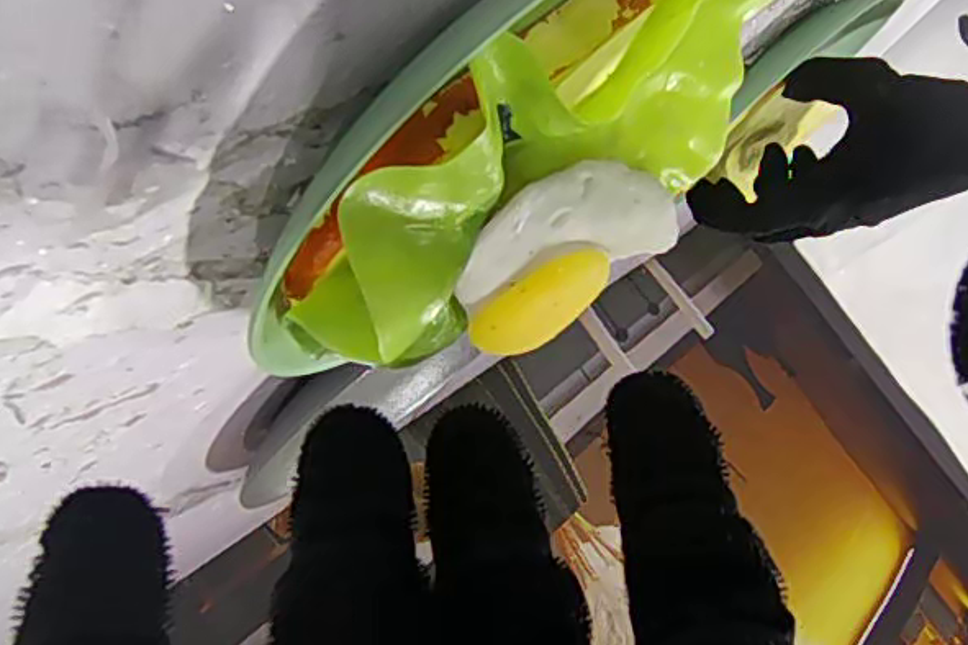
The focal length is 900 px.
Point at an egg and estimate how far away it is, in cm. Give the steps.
Location: (585, 218)
Edge pixels: (468, 316), (652, 175)
Size in the image = sqrt((652 - 468)**2 + (316 - 175)**2) = 232 px
True size ~ 6.2 cm
Depth = focal length * true size / size in the image = 900 * 6.2 / 232 = 24.1 cm
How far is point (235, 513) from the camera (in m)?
0.512
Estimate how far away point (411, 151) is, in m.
0.184
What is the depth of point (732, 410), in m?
1.048
